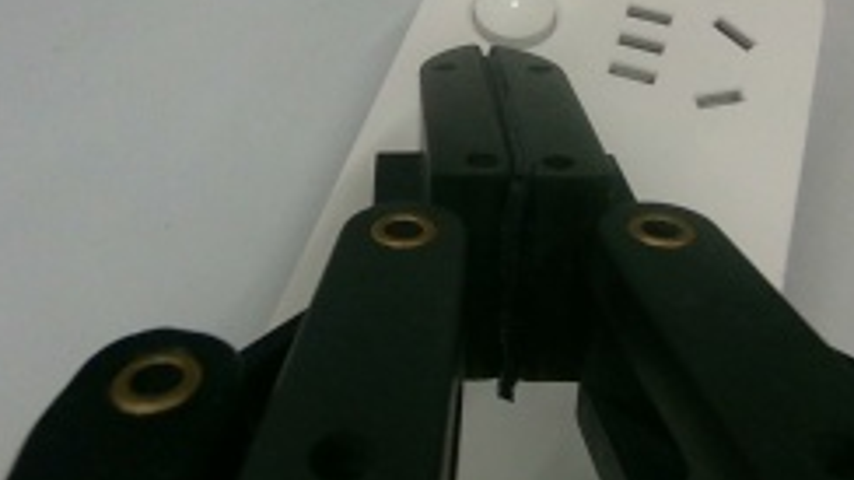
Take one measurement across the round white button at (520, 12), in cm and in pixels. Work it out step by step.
True size: about 1.4 cm
Opposite edges: (474, 12), (554, 12)
Apparent size = 554 - 474 = 80 px
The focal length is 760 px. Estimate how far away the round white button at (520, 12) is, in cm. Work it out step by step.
Depth = focal length * true size / apparent size = 760 * 1.4 / 80 = 13.3 cm
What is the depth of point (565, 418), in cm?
9.0
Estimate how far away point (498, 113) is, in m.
0.10
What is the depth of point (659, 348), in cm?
6.3
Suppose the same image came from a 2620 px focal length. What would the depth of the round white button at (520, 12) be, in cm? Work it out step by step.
Depth = focal length * true size / apparent size = 2620 * 1.4 / 80 = 45.8 cm
